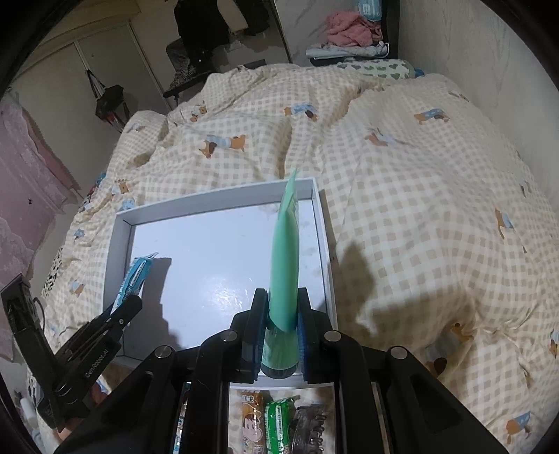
<question>Say whether the point at 163,329 is located less than 100 millimeters from the camera that shot this. Write 1 for yes and 0 for no.</question>
<answer>0</answer>
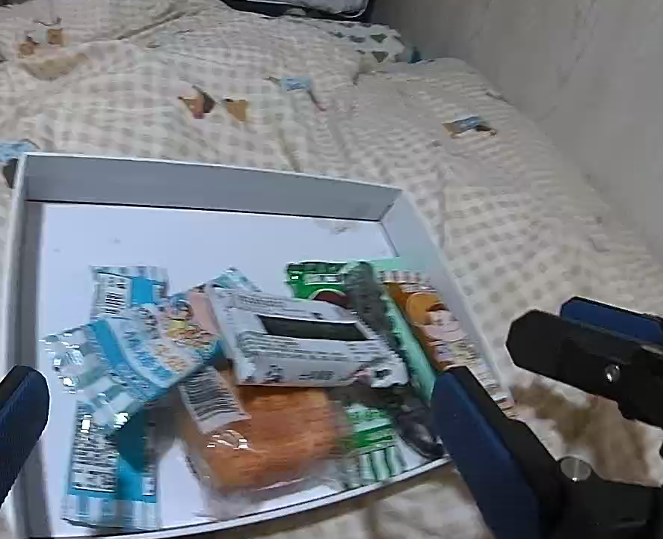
<question>Say whether the point at 359,110 is located less than 1000 millimeters from the camera that shot this. Write 1 for yes and 0 for no.</question>
<answer>1</answer>
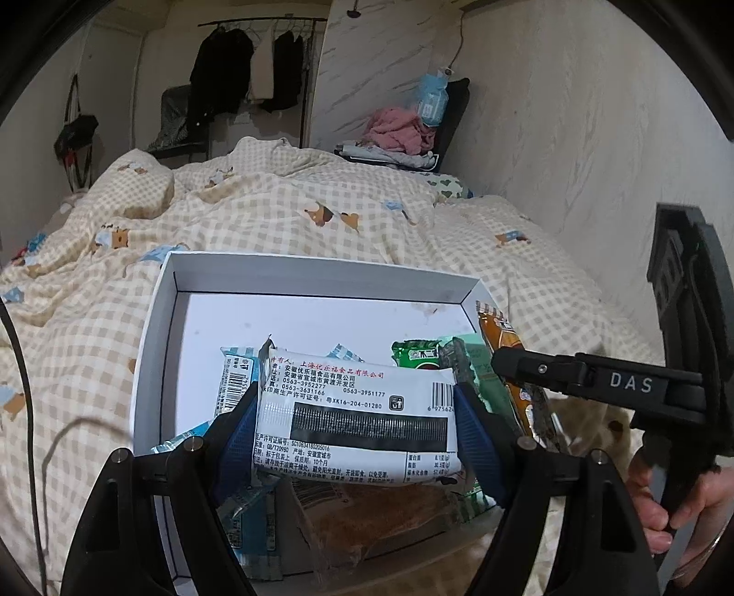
<question>Say whether the point at 349,230 is located less than 200 millimeters from the camera that shot this. Write 1 for yes and 0 for no.</question>
<answer>0</answer>
